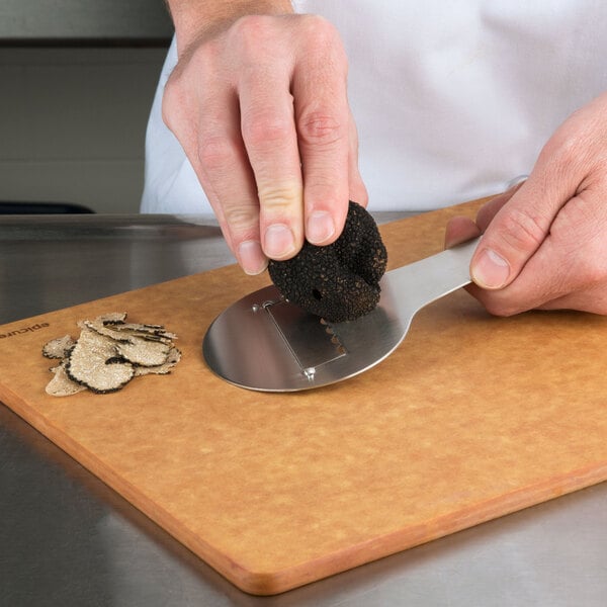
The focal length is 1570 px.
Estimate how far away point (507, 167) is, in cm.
92.6
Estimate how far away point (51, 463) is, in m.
0.637
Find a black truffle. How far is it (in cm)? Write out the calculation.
Position in the image: (336, 271)
Edges: (291, 302), (380, 240)
Apparent span = √((380 - 291)² + (302 - 240)²) = 108 px
True span ≈ 4.7 cm
Distance from the camera = focal length · true span / apparent span = 1570 · 4.7 / 108 = 68.3 cm
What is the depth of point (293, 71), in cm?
69.5
